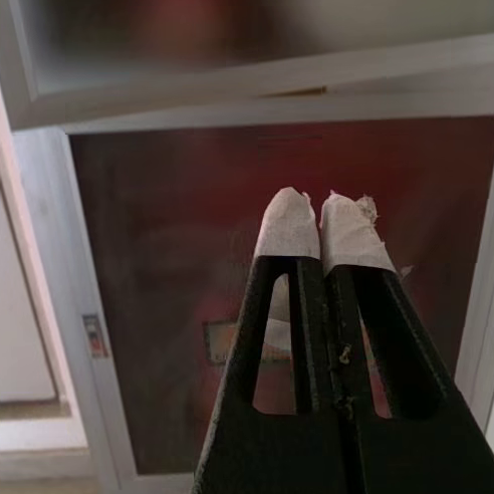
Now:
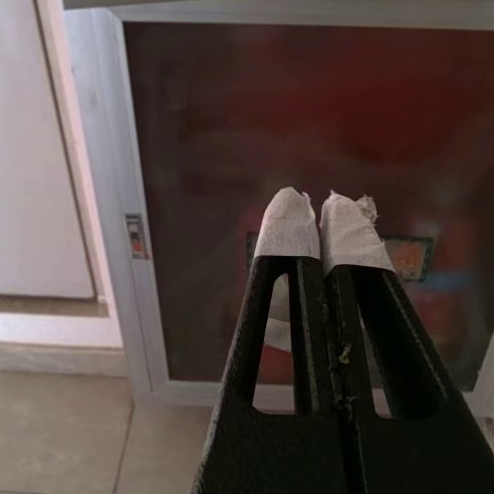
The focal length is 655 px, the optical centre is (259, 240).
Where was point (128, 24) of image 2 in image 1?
[73, 136]
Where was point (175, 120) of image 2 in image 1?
[124, 221]
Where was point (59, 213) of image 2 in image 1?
[15, 316]
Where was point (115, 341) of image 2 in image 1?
[80, 441]
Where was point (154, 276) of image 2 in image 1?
[114, 373]
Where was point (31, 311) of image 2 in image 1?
out of view
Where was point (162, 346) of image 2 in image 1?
[127, 442]
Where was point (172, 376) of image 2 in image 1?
[140, 471]
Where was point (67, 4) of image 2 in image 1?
[14, 123]
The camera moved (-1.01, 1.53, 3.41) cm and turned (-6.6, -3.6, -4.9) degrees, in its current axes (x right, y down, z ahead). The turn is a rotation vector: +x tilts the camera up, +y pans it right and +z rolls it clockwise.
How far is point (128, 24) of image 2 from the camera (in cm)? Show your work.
Same point in image 1: (73, 136)
Lens distortion: small
Without the rotation = (73, 136) rotated by (6.6, 3.6, 4.9) degrees = (125, 45)
Disparity in y = 45 - 24 = 21 px
Pixels from centre = 45 - 240 = -195 px
Depth = (focal length * move down - pixels from centre * move ahead) / disparity = (655 * 1.53 - (-195) * 3.41) / 21 = (1002.15 - (-664.95)) / 21 = 1667.1 / 21 = 79.4 cm
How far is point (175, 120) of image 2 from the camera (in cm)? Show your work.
Same point in image 1: (124, 221)
Lens distortion: small
Without the rotation = (124, 221) rotated by (6.6, 3.6, 4.9) degrees = (171, 136)
Disparity in y = 136 - 120 = 16 px
Pixels from centre = 136 - 240 = -104 px
Depth = (focal length * move down - pixels from centre * move ahead) / disparity = (655 * 1.53 - (-104) * 3.41) / 16 = (1002.15 - (-354.64)) / 16 = 1356.79 / 16 = 84.8 cm
